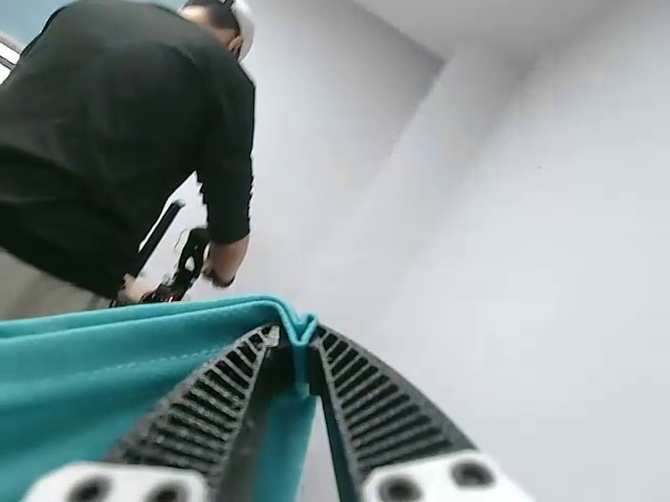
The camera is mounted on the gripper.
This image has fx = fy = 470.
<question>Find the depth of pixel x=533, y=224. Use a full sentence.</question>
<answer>The depth of pixel x=533, y=224 is 103.4 centimeters.</answer>
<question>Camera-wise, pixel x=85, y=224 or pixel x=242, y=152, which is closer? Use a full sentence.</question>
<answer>Between pixel x=85, y=224 and pixel x=242, y=152, the one more in the foreground is pixel x=85, y=224.</answer>
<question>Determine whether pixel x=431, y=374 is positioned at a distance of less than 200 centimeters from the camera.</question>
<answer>Yep.</answer>
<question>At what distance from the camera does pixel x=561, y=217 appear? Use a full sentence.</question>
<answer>The photo places pixel x=561, y=217 at a depth of 96.4 centimeters.</answer>
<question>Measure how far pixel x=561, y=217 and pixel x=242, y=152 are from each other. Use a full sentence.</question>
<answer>The distance from pixel x=561, y=217 to pixel x=242, y=152 is 64.5 centimeters.</answer>
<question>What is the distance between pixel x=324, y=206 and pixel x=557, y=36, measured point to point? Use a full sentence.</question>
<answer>Taking depth into account, pixel x=324, y=206 and pixel x=557, y=36 are 96.0 centimeters apart.</answer>
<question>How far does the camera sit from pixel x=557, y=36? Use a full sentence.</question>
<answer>The camera is separated from pixel x=557, y=36 by 154.7 centimeters.</answer>
